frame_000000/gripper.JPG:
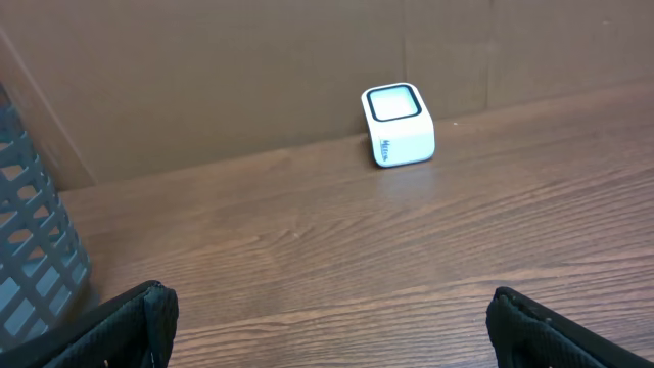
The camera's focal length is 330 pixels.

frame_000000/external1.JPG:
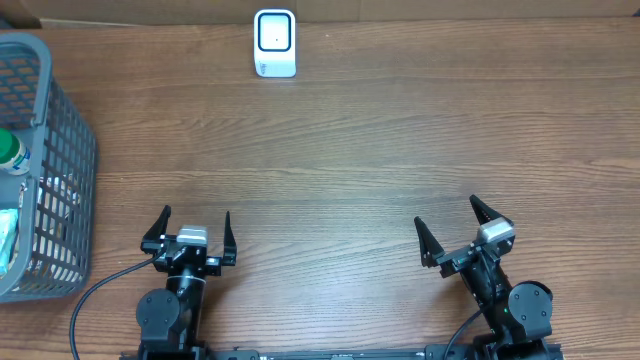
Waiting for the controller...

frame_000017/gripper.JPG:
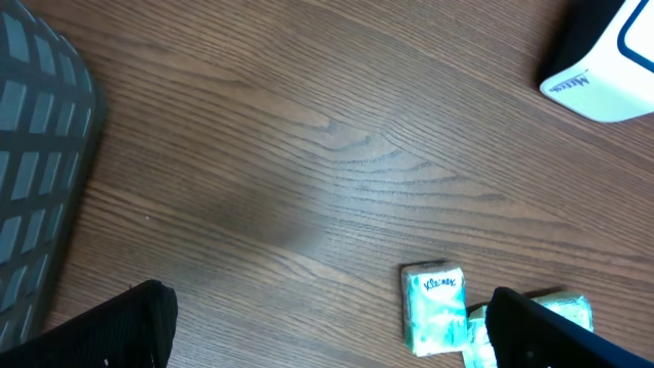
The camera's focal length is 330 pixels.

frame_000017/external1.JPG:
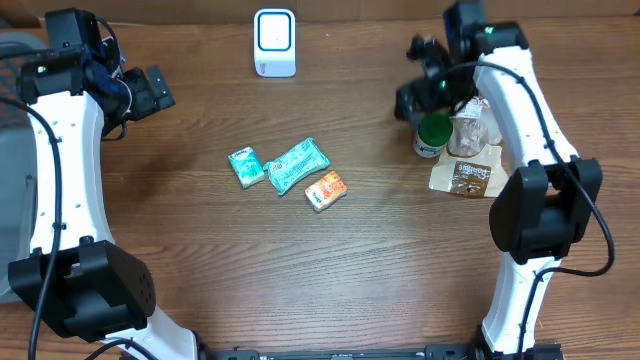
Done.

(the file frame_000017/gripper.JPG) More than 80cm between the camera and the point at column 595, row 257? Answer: no
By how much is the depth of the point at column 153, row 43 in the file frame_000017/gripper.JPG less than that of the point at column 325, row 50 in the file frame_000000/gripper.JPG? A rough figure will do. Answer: 29cm
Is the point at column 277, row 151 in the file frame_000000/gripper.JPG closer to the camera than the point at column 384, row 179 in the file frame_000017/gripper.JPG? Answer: no
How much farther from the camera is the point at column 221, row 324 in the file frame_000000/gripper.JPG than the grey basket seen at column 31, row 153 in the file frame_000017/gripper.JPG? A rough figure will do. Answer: 13cm
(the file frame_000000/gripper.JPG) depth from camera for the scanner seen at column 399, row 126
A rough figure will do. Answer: about 47cm
